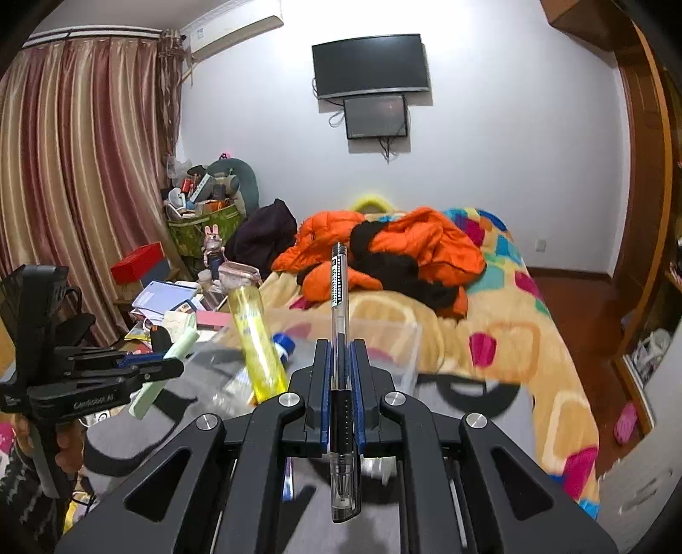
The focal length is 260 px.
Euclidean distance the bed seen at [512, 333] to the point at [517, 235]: 147.0 cm
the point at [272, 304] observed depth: 78.5 cm
